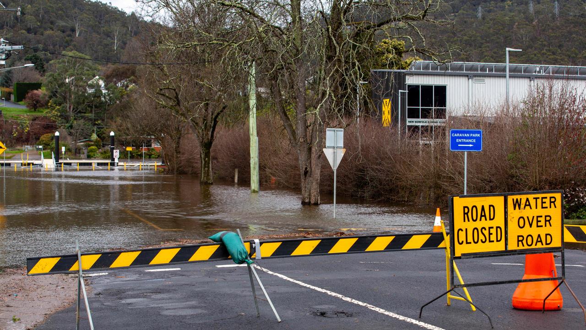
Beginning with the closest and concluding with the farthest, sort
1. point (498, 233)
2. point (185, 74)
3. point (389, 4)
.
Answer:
point (498, 233), point (389, 4), point (185, 74)

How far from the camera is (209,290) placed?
352 inches

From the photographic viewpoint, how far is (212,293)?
873 centimetres

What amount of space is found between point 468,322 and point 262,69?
61.4 feet

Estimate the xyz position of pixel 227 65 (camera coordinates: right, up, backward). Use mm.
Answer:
(-2491, 3802, -24062)

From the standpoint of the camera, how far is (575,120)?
19031 mm

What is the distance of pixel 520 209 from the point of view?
716 cm

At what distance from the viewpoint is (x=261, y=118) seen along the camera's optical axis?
40.9 metres

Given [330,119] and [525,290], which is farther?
[330,119]

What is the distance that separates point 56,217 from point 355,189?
15.0 m

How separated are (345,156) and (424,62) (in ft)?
96.0

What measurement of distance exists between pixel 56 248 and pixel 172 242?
2564mm

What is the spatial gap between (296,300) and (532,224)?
3050 millimetres

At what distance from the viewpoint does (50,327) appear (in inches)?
276

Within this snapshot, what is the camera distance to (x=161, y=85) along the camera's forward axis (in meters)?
44.2

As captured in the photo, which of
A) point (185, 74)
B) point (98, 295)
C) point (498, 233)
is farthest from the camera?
point (185, 74)

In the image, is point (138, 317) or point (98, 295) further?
point (98, 295)

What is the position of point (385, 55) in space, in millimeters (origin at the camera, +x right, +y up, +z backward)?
(3449, 4100, -23562)

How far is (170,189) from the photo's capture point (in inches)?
1468

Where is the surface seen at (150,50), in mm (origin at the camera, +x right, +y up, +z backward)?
(-9495, 7630, -42094)

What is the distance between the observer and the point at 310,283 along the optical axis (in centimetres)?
934

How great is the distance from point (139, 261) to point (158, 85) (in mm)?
41008

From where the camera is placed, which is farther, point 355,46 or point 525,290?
point 355,46
